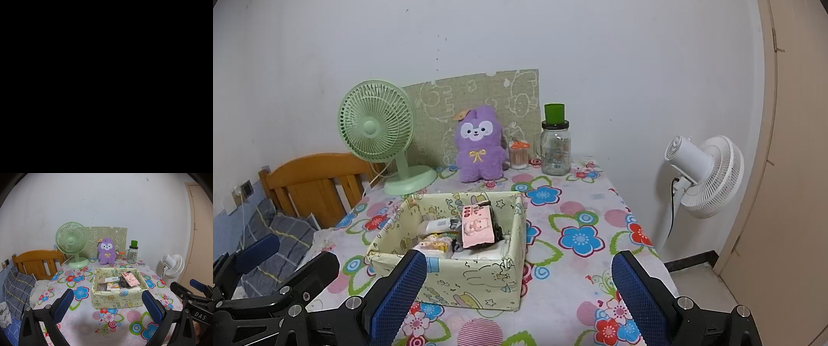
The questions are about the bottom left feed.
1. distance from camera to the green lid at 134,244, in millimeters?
About 583 mm from the camera.
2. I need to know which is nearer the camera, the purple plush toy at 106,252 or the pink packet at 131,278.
The pink packet, by the look of it.
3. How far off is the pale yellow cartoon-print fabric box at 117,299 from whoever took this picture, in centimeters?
Approximately 24.6 cm.
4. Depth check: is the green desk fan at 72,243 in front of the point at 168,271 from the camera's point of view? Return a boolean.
true
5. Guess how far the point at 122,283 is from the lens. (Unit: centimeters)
It's 30.8 cm away.
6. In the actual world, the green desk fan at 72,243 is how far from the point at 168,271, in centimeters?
Around 90.3 cm.
